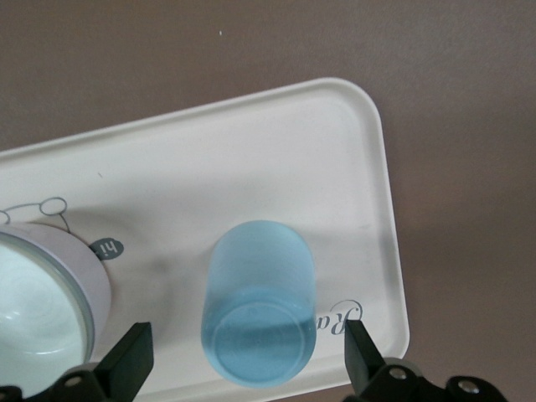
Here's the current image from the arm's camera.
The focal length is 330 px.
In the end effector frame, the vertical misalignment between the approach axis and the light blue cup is 0.008 m up.
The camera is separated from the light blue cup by 0.147 m.
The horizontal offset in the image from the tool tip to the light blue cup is 0.004 m to the right.
